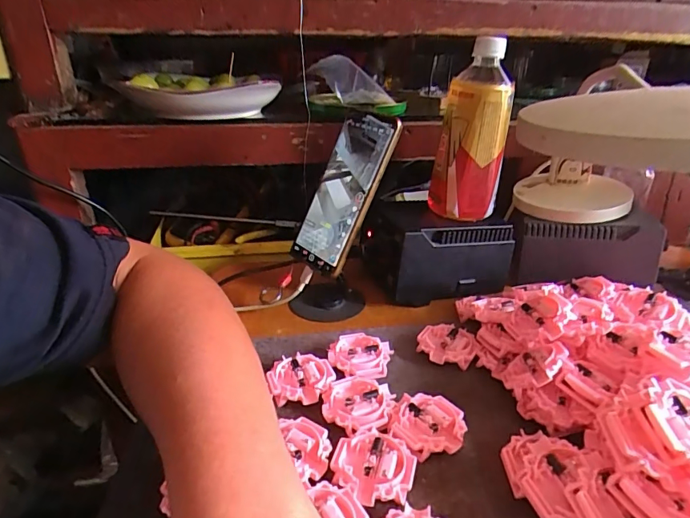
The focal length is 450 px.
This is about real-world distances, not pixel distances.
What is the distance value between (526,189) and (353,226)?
27.5 centimetres

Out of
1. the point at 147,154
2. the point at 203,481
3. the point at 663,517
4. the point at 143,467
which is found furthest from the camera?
the point at 143,467

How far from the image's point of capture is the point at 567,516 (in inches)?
10.08

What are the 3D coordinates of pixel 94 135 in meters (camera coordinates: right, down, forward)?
(-0.285, -0.141, 0.514)

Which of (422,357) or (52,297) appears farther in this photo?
(422,357)

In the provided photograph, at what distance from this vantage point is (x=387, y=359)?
1.284ft

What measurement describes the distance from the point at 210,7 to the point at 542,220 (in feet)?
1.433

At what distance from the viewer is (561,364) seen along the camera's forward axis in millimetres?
331

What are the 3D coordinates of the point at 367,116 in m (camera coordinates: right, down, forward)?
(0.023, -0.143, 0.454)

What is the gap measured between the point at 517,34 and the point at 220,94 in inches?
14.54

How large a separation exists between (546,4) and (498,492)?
600 mm

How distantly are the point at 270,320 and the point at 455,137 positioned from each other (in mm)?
279

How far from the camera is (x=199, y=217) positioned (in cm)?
62.7

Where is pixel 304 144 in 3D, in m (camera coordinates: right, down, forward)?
(-0.049, -0.137, 0.544)

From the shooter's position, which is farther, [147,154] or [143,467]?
[143,467]

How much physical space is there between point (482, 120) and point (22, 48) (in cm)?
47.8

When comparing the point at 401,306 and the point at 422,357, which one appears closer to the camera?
the point at 422,357

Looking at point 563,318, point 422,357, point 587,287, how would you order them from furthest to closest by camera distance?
point 587,287 > point 422,357 > point 563,318

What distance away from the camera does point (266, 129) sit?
54.2 centimetres

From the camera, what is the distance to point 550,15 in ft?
2.044

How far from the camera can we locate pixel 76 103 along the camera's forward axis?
1.727ft

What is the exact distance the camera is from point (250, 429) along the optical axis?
21.7 centimetres

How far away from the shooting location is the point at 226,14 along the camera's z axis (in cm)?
50.1
